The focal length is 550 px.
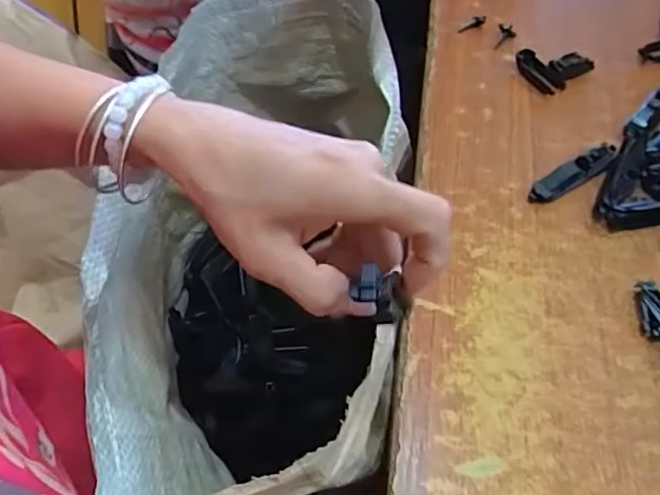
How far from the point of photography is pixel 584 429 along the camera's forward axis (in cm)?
32.8

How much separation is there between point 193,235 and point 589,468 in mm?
433

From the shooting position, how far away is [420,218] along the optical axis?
0.211 metres

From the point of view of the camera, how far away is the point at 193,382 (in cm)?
55.1

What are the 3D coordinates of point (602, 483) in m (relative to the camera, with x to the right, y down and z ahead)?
(0.154, 0.134, 0.312)

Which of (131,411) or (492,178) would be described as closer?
(131,411)

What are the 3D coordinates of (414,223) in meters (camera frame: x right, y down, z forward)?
(0.032, -0.009, 0.212)

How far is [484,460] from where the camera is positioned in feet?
1.049

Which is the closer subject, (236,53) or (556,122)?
(556,122)

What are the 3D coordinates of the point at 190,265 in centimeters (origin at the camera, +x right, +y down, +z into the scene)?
(-15.3, 2.0, 60.6)

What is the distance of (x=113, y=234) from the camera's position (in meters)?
0.365

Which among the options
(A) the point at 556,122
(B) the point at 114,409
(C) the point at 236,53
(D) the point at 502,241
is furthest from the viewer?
(C) the point at 236,53

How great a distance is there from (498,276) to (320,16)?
11.25 inches

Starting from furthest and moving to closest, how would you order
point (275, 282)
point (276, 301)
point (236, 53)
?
point (276, 301), point (236, 53), point (275, 282)

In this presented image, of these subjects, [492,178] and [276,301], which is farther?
[276,301]

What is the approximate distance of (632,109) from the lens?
1.488ft

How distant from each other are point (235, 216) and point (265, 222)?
12 millimetres

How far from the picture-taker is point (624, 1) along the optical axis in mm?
528

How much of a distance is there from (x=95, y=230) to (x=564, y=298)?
12.23 inches

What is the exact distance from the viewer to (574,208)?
0.409 metres

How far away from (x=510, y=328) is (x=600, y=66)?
0.264m

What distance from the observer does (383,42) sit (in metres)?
0.425

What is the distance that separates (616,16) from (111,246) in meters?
0.485
